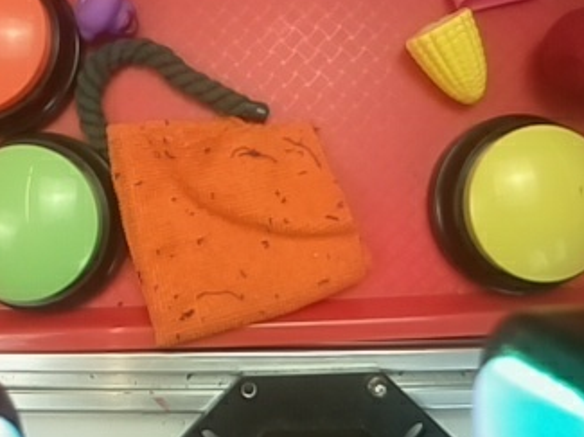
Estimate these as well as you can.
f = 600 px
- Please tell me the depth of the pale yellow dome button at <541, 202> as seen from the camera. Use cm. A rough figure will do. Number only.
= 27
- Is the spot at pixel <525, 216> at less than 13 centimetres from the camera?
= No
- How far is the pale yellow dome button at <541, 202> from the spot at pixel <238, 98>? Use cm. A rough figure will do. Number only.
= 15
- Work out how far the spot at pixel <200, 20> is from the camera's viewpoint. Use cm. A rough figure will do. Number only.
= 29
